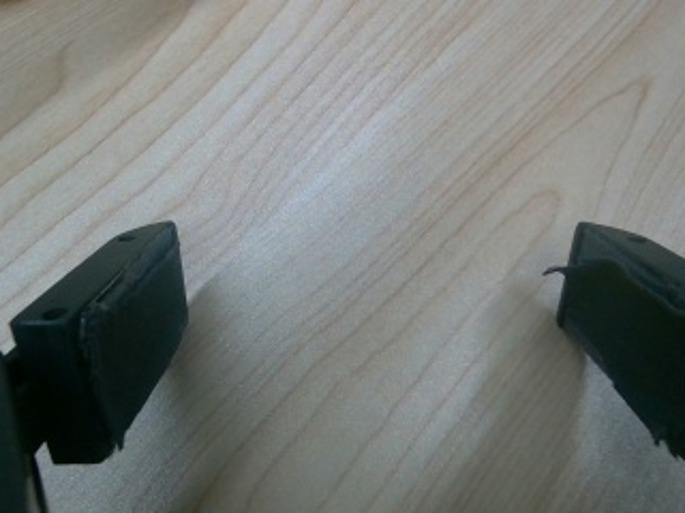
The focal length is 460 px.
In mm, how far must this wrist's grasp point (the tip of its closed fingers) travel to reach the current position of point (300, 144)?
41

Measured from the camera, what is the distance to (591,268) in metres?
0.077

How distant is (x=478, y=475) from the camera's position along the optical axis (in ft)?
0.285

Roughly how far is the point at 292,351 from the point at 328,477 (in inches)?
0.98

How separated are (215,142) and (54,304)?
0.067m

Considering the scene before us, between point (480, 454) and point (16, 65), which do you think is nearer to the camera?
point (480, 454)

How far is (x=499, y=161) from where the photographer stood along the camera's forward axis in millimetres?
117

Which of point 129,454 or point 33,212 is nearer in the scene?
point 129,454

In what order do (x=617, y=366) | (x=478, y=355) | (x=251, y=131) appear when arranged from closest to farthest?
1. (x=617, y=366)
2. (x=478, y=355)
3. (x=251, y=131)

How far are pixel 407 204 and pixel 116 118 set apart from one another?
79 mm

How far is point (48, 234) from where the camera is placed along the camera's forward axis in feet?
0.348

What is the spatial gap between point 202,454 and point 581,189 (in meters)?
0.104

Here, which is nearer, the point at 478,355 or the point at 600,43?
the point at 478,355

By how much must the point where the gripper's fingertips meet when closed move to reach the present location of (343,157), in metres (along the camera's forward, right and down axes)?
(0.004, -0.009, -0.031)

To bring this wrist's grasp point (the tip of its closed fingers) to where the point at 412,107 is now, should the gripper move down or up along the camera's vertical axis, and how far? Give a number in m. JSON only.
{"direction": "up", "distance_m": 0.046}

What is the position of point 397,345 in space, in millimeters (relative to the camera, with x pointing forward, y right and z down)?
(97, 11, 19)

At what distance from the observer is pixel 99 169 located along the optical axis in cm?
11.4

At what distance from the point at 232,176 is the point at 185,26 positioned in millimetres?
56

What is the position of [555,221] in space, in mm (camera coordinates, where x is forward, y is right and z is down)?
(110, 50, -8)

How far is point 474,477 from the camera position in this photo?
0.284 ft

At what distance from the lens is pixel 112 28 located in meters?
0.134

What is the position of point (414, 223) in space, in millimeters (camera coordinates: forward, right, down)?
(109, 17, -8)

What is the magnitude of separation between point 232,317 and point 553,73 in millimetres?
109

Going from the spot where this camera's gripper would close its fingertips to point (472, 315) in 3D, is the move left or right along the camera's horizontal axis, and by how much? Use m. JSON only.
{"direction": "right", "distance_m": 0.019}

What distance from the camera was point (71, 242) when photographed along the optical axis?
10.5 cm

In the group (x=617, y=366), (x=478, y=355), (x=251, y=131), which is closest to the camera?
(x=617, y=366)

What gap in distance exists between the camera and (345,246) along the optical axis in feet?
0.348
